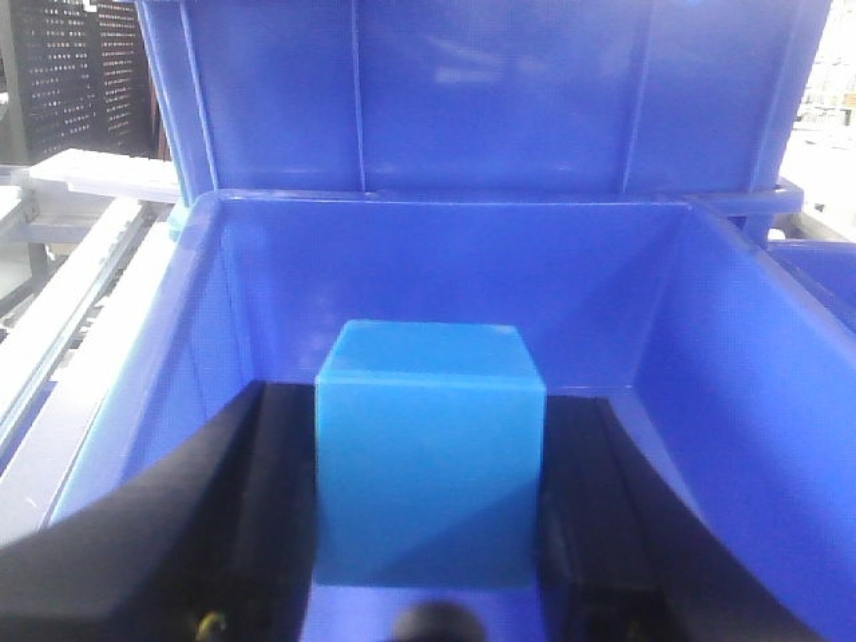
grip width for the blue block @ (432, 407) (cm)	3.4
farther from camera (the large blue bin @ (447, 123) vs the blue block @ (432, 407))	large blue bin
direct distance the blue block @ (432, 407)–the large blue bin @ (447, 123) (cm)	38.4
